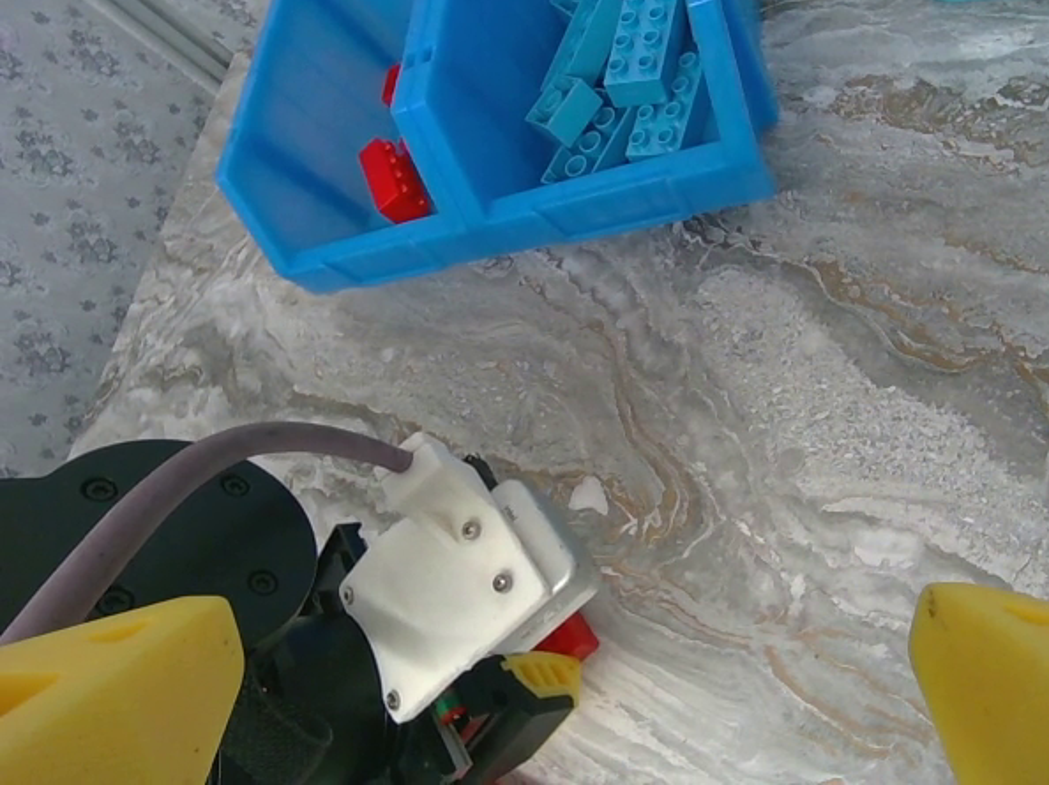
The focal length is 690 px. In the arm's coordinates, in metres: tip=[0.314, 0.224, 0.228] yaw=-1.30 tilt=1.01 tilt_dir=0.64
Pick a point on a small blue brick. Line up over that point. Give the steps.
Small blue brick: pixel (654, 13)
Going straight down, the gripper lands at: (857, 673)
Error right in the image ≈ -0.029 m
Error up in the image ≈ 0.325 m
Image right, in the arm's axes = (cos(yaw), sin(yaw)) = (cos(-1.30), sin(-1.30)) = (0.267, -0.964)
Image up, in the arm's axes = (-sin(yaw), cos(yaw)) = (0.964, 0.267)
Move = error right × image right + error up × image up = -0.029 × (0.267, -0.964) + 0.325 × (0.964, 0.267) = (0.306, 0.115) m
Target = tip + move = (0.314, 0.224) + (0.306, 0.115) = (0.620, 0.339) m
Distance to move = √(0.306² + 0.115²) = 0.327 m
Lined up to begin with (within 0.02 m)? 0.327 ≥ 0.02, so no
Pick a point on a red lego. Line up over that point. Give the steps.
Red lego: pixel (391, 171)
Going straight down, the gripper lands at: (857, 673)
Error right in the image ≈ -0.224 m
Error up in the image ≈ 0.310 m
Image right, in the arm's axes = (cos(yaw), sin(yaw)) = (cos(-1.30), sin(-1.30)) = (0.267, -0.964)
Image up, in the arm's axes = (-sin(yaw), cos(yaw)) = (0.964, 0.267)
Move = error right × image right + error up × image up = -0.224 × (0.267, -0.964) + 0.310 × (0.964, 0.267) = (0.239, 0.299) m
Target = tip + move = (0.314, 0.224) + (0.239, 0.299) = (0.553, 0.523) m
Distance to move = √(0.239² + 0.299²) = 0.383 m
Lined up to begin with (within 0.02 m)? 0.383 ≥ 0.02, so no
